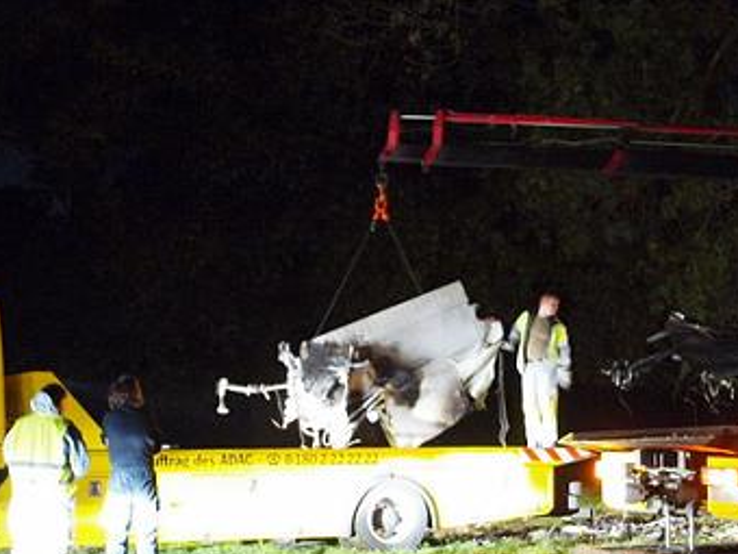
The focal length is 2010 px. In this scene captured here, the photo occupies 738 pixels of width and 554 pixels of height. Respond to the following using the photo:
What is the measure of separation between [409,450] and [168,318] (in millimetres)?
17137

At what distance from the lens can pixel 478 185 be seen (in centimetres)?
3288

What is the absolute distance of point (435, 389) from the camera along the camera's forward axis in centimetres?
1990

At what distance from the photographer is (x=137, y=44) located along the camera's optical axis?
33.1 meters

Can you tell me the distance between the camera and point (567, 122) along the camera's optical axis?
646 inches

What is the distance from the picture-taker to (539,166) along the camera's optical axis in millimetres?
16565

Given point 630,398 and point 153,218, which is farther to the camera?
point 153,218

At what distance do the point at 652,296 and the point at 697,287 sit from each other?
5.60 m

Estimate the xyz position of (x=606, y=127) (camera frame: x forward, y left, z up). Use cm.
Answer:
(1694, -201, 127)

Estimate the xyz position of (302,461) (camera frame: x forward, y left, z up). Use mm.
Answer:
(18029, 593, -1654)

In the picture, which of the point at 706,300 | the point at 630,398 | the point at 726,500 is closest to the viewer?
the point at 726,500

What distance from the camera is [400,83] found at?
3281 centimetres

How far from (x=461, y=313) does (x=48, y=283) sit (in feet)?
74.5

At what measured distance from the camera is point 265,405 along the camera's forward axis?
35404 millimetres

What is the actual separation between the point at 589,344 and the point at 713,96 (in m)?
6.32

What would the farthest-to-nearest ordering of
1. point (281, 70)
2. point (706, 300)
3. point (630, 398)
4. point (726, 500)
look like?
point (281, 70) > point (706, 300) > point (630, 398) > point (726, 500)

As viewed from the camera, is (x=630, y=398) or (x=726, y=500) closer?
(x=726, y=500)

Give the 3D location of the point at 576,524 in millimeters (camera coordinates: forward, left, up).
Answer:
(19805, -2057, -2460)

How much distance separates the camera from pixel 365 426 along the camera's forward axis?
20.2 metres

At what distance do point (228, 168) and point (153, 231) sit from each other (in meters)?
1.74

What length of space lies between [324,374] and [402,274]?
13.6 metres

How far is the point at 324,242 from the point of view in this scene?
1325 inches

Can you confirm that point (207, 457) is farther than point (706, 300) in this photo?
No
